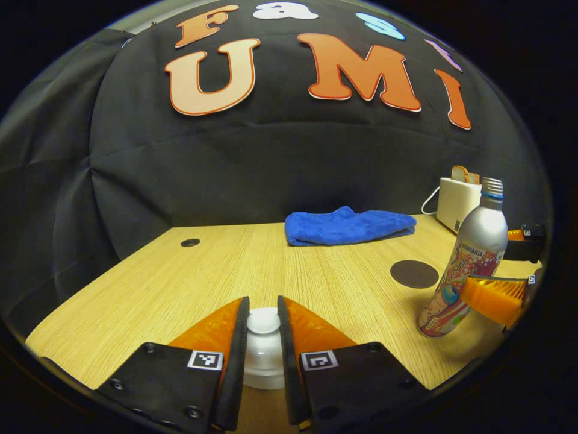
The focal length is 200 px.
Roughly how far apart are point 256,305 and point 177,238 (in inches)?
15.04

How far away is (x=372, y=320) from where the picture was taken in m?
0.193

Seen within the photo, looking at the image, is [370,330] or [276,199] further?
[276,199]

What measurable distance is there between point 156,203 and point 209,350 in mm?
597

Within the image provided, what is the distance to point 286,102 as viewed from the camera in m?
0.429

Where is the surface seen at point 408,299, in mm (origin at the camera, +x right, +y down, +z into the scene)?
(183, 134, 220)

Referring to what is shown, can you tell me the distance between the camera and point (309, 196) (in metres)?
0.550

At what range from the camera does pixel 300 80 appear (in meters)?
0.397

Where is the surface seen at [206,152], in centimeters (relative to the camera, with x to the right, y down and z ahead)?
(-22.5, -20.7, 47.5)

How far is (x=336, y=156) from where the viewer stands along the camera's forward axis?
49.5 centimetres

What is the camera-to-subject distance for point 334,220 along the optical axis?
50.9 cm

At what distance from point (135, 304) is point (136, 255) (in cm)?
23.3

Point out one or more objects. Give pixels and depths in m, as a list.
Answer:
- wooden table [162, 289]: 0.253 m
- teacup lid [262, 321]: 0.104 m

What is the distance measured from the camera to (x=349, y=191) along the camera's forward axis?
0.541 m

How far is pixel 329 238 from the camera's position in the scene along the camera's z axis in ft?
1.421

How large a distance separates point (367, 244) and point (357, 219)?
0.096 m

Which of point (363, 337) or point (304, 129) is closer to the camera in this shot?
point (363, 337)

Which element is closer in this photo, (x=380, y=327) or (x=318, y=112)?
(x=380, y=327)
